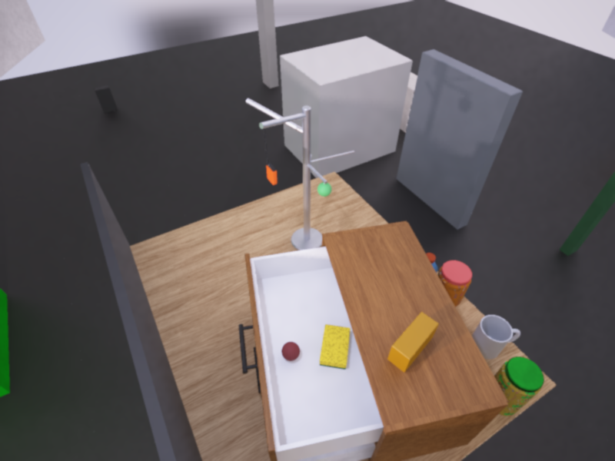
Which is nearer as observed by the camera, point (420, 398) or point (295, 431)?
point (420, 398)

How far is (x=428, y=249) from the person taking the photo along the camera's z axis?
217.3cm

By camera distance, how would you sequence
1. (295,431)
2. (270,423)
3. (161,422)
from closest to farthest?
(161,422) < (270,423) < (295,431)

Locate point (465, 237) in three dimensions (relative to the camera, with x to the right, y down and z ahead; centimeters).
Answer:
(93.1, 3.9, 223.9)

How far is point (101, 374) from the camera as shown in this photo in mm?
1667

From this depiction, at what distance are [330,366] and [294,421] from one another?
140 mm

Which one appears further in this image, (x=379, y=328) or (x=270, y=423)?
(x=379, y=328)

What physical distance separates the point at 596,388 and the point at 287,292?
1508 mm

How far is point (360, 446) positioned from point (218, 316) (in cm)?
53.1

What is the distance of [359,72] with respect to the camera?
7.384 ft

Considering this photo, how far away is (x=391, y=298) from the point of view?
2.815ft

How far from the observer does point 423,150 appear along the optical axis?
2.29 metres

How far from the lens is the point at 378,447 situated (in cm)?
73.6

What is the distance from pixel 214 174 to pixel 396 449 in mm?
2236

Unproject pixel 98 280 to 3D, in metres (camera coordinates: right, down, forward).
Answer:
(-1.116, 0.268, 2.024)

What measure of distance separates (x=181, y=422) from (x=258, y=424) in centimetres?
20.9

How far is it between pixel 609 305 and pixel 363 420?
179.3 centimetres

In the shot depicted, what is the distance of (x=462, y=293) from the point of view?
1.07m

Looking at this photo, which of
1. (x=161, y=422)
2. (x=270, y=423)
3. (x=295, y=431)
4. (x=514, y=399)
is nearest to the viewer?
(x=161, y=422)

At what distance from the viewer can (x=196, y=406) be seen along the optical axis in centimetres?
93.5

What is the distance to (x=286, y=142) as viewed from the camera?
9.414ft

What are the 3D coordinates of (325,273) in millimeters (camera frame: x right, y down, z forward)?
(50, 118, 1055)
